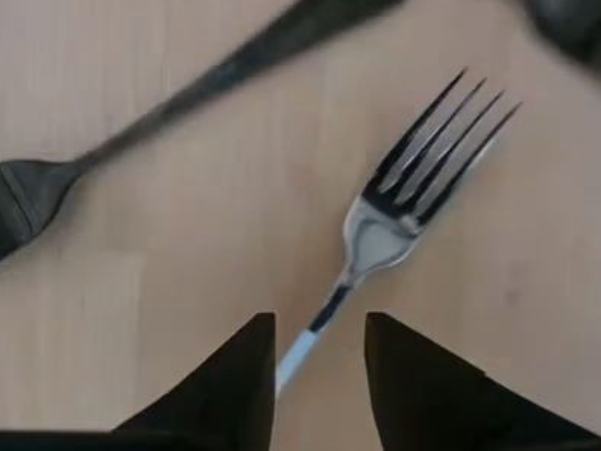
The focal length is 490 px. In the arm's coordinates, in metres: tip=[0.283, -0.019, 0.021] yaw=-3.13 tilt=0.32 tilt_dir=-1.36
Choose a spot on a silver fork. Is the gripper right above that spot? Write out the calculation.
Silver fork: pixel (409, 210)
Spot straight below the gripper: (315, 308)
Gap right in the picture ≈ 0.026 m
Gap up in the picture ≈ 0.029 m
Picture right, in the arm's axes = (cos(yaw), sin(yaw)) = (cos(-3.13), sin(-3.13)) = (-1.000, -0.012)
Picture up, in the arm's axes = (-sin(yaw), cos(yaw)) = (0.012, -1.000)
Move = gap right * picture right + gap up * picture up = 0.026 * (-1.000, -0.012) + 0.029 * (0.012, -1.000) = (-0.026, -0.029) m
New position = tip + move = (0.283, -0.019) + (-0.026, -0.029) = (0.257, -0.048) m
Length of the move = sqrt((-0.026)^2 + (-0.029)^2) = 0.039 m
Lined up (within 0.02 m)? 0.039 >= 0.02, so no
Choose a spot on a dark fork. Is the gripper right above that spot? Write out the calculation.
Dark fork: pixel (72, 173)
Spot straight below the gripper: (315, 308)
Gap right in the picture ≈ -0.071 m
Gap up in the picture ≈ 0.040 m
Picture right, in the arm's axes = (cos(yaw), sin(yaw)) = (cos(-3.13), sin(-3.13)) = (-1.000, -0.012)
Picture up, in the arm's axes = (-sin(yaw), cos(yaw)) = (0.012, -1.000)
Move = gap right * picture right + gap up * picture up = -0.071 * (-1.000, -0.012) + 0.040 * (0.012, -1.000) = (0.071, -0.039) m
New position = tip + move = (0.283, -0.019) + (0.071, -0.039) = (0.354, -0.058) m
Length of the move = sqrt(0.071^2 + (-0.039)^2) = 0.081 m
Lined up (within 0.02 m)? 0.081 >= 0.02, so no
